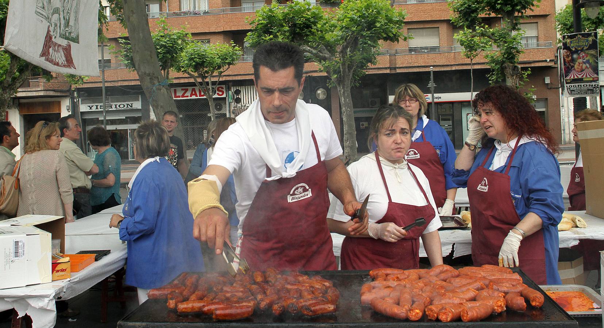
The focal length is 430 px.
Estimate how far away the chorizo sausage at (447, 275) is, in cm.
218.2
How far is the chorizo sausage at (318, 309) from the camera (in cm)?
175.2
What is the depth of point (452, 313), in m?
1.68
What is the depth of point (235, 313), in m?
1.73
